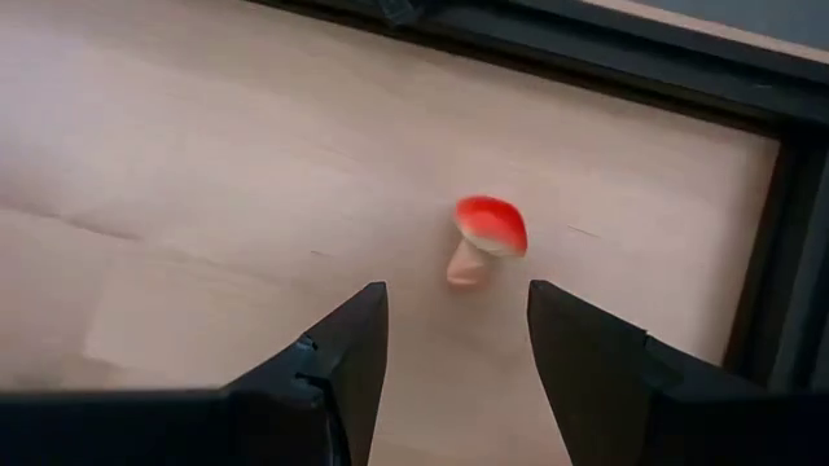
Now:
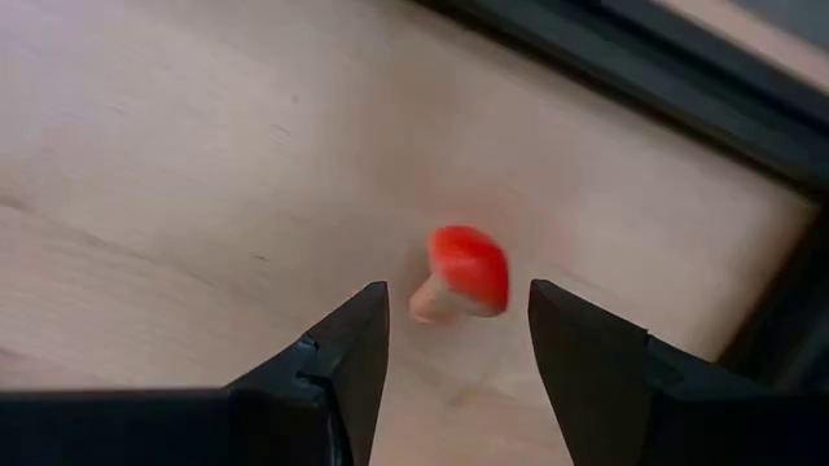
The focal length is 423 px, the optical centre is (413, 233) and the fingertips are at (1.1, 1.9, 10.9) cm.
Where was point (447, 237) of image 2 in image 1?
[471, 201]
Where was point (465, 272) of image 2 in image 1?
[488, 229]
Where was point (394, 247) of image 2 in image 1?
[430, 222]
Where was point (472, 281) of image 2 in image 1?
[495, 234]
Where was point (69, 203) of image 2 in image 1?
[172, 231]
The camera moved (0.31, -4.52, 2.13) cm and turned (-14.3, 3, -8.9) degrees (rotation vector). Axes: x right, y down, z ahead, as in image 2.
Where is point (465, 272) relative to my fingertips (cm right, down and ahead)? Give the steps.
Match in image 1: (488, 229)
Lens distortion: small
With the camera's turn undone = (488, 229) rotated by (14.3, -3, 8.9) degrees = (475, 132)
Disparity in y = 132 − 272 = -140 px
Pixels from centre = 132 − 233 = -101 px
Depth = (focal length × move down − pixels from centre × move ahead) / disparity = (423 × (-4.52) − (-101) × 2.13) / (-140) = (-1911.96 − (-215.13)) / (-140) = -1696.83 / (-140) = 12.1 cm
Right of the camera = (x − centre x) × depth / focal length = (465 − 413) × 12.1 / 423 = 1.5 cm
Down from the camera = (y − centre y) × depth / focal length = (272 − 233) × 12.1 / 423 = 1.1 cm
Offset = (right, down, depth) − fingertips = (1.5, 1.1, 12.1) − (1.1, 1.9, 10.9) = (0.4, -0.8, 1.2) cm
Between the fingers? maybe
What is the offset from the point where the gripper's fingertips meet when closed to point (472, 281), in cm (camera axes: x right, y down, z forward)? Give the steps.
Match in image 1: (495, 234)
Lens distortion: small
With the camera's turn undone = (495, 234) rotated by (14.3, -3, 8.9) degrees = (481, 139)
Disparity in y = 139 − 281 = -142 px
Pixels from centre = 139 − 233 = -94 px
Depth = (focal length × move down − pixels from centre × move ahead) / disparity = (423 × (-4.52) − (-94) × 2.13) / (-142) = (-1911.96 − (-200.22)) / (-142) = -1711.74 / (-142) = 12.1 cm
Right of the camera = (x − centre x) × depth / focal length = (472 − 413) × 12.1 / 423 = 1.7 cm
Down from the camera = (y − centre y) × depth / focal length = (281 − 233) × 12.1 / 423 = 1.4 cm
Offset = (right, down, depth) − fingertips = (1.7, 1.4, 12.1) − (1.1, 1.9, 10.9) = (0.6, -0.5, 1.2) cm
Between the fingers? maybe
